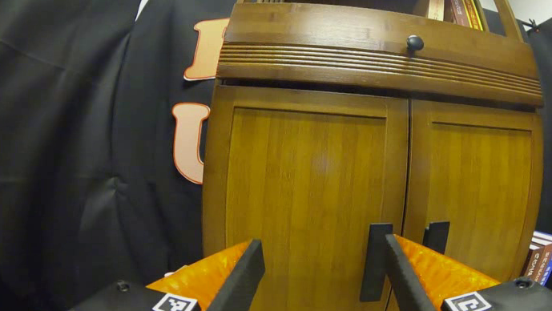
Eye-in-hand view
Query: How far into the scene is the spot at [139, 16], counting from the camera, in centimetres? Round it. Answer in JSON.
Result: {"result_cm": 92}
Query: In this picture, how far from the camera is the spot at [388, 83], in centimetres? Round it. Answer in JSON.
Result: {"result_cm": 31}
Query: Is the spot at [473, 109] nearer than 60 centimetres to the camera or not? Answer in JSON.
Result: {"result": true}
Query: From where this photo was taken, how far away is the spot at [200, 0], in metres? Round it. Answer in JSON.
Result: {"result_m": 0.94}
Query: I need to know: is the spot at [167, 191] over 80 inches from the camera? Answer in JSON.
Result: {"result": false}
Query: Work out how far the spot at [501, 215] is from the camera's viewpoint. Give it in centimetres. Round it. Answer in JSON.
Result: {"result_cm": 29}
